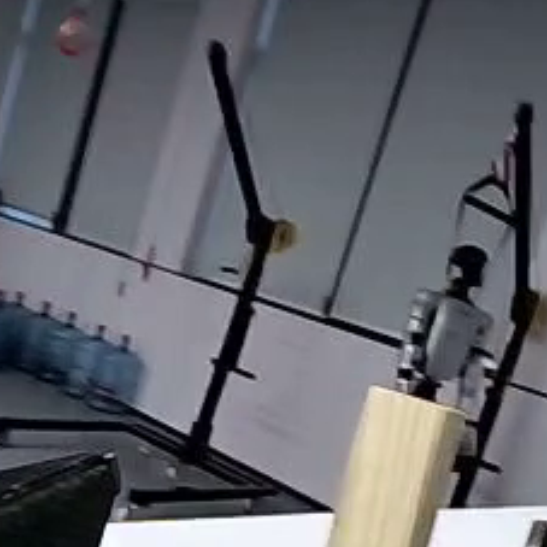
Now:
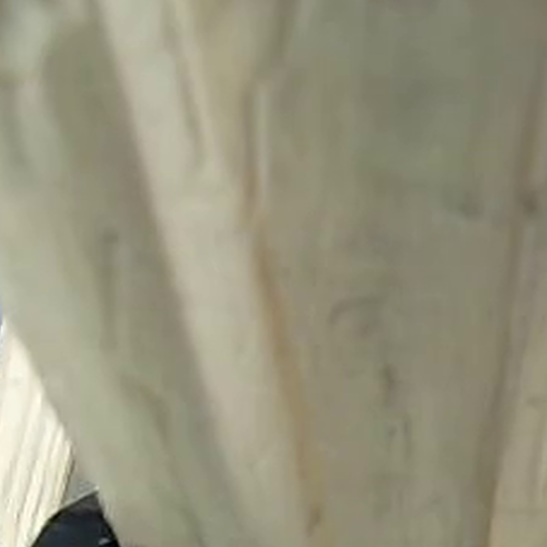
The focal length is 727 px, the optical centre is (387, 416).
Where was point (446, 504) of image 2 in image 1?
out of view
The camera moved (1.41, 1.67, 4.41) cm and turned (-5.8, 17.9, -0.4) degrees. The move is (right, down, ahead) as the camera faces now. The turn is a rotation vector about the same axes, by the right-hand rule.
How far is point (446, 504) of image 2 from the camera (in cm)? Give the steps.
Same point in image 1: out of view, so can't triangulate
Depth by eye ≈ 5.6 cm
